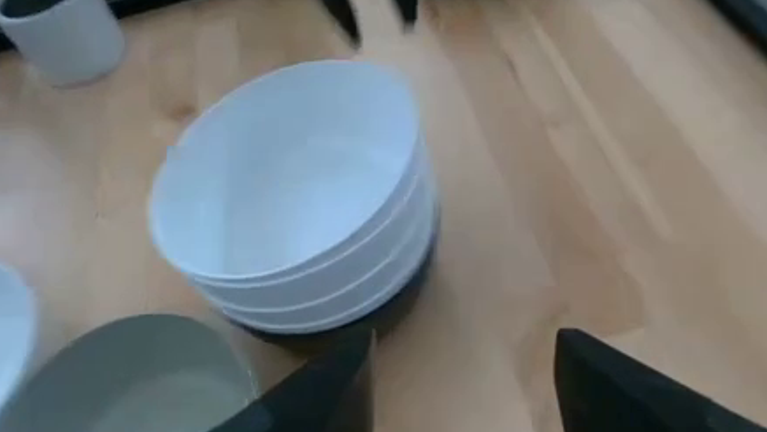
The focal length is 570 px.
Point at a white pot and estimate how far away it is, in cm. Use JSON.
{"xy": [65, 37], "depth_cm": 54.3}
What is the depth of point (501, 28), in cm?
53.6
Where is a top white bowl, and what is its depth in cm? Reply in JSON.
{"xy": [285, 169], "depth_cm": 36.8}
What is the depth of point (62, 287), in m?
0.43
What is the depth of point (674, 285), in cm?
36.3
